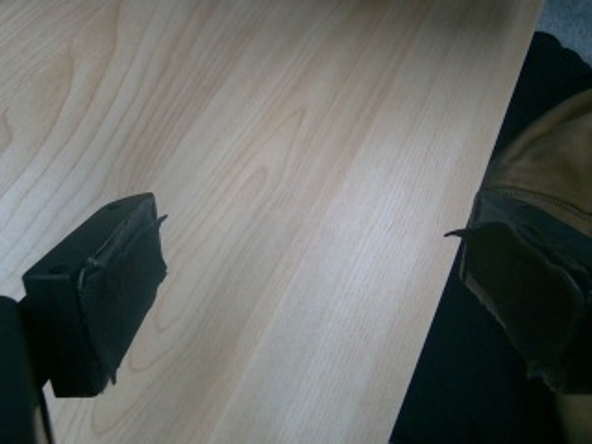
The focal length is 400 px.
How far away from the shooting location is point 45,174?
0.660 ft

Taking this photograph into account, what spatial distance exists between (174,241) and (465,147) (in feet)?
0.65

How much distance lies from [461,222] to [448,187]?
0.95 inches

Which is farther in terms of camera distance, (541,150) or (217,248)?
(541,150)

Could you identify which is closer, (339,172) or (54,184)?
(54,184)

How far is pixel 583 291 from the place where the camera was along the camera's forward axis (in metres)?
0.07

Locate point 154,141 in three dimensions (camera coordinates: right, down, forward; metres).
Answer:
(-0.078, -0.045, 0.220)

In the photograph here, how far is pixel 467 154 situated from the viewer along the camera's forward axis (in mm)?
273

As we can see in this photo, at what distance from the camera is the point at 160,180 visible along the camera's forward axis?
8.48 inches

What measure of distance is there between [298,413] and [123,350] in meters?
0.14

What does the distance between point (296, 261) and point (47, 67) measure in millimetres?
175

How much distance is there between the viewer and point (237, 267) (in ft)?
0.70

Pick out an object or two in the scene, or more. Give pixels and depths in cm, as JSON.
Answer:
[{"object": "tan sleeve", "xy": [578, 167], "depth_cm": 31.3}]

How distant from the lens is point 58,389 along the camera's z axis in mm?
73

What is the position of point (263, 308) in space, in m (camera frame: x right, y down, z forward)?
(-0.017, 0.045, 0.211)

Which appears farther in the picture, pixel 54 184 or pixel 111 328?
pixel 54 184

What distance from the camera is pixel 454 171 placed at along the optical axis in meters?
0.27

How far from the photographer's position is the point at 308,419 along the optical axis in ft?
0.66
